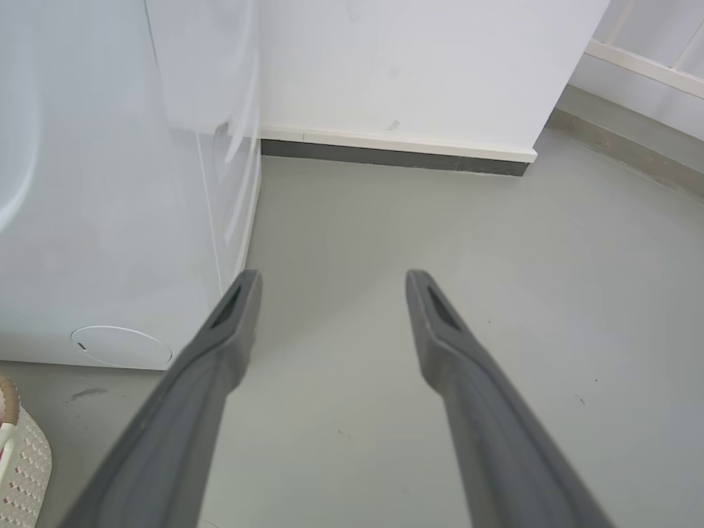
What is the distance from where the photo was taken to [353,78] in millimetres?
784

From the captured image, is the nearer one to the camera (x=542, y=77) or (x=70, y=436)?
(x=70, y=436)

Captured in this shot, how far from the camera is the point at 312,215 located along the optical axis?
2.565 feet

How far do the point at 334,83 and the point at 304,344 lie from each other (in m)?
0.568

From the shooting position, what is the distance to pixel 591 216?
2.993 feet

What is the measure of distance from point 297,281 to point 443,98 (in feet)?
1.751

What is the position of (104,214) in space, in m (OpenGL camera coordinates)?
(-0.191, 0.038, -0.267)

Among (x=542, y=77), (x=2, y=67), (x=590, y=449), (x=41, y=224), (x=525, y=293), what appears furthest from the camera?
(x=542, y=77)

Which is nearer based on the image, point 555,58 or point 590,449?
point 590,449

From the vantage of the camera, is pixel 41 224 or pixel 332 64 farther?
pixel 332 64

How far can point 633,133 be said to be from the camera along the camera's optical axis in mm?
1153

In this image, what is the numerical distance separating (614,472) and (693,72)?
1.249 meters

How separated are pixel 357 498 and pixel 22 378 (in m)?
0.471

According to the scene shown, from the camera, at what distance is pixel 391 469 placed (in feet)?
1.534

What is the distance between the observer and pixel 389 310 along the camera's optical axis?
0.637m

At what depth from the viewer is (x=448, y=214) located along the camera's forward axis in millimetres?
842

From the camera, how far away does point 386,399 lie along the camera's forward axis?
1.736 ft

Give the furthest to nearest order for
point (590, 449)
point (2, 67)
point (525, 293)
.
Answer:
1. point (525, 293)
2. point (590, 449)
3. point (2, 67)

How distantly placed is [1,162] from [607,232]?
1.065 metres

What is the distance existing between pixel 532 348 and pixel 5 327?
2.416ft

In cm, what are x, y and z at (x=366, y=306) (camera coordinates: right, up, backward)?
(2.4, -7.2, -63.7)

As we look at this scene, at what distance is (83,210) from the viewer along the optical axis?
26.2cm

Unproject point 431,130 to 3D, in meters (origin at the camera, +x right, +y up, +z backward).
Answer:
(0.188, 0.320, -0.880)
